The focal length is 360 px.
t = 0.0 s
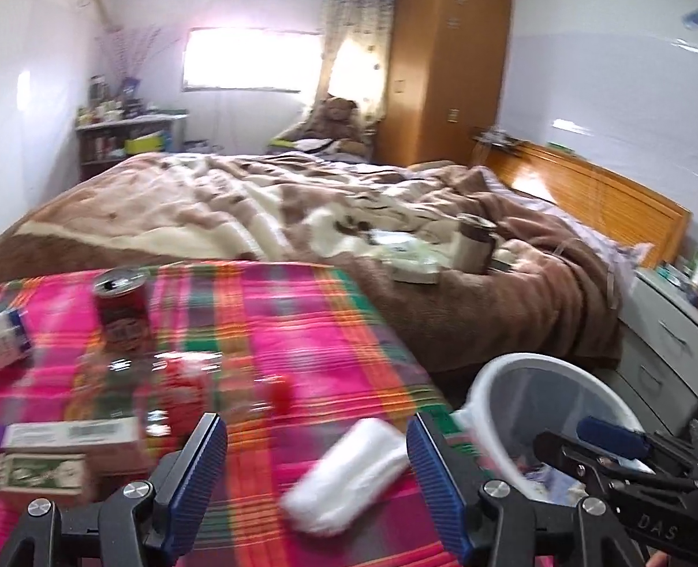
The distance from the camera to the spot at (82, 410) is 0.2 m.
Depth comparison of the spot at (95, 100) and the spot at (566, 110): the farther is the spot at (95, 100).
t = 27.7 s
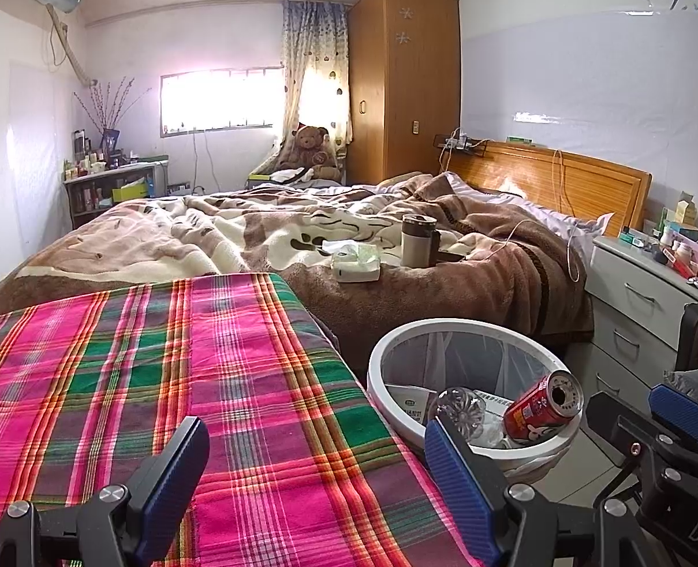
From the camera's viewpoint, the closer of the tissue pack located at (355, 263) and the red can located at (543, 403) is the red can.
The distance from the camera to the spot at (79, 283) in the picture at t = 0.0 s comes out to 0.4 m.
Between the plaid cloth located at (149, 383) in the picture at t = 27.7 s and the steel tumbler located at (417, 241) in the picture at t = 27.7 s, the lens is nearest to the plaid cloth.
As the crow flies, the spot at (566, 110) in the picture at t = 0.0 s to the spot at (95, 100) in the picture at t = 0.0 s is 2.9 m.
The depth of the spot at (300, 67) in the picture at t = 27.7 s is 2.4 m.
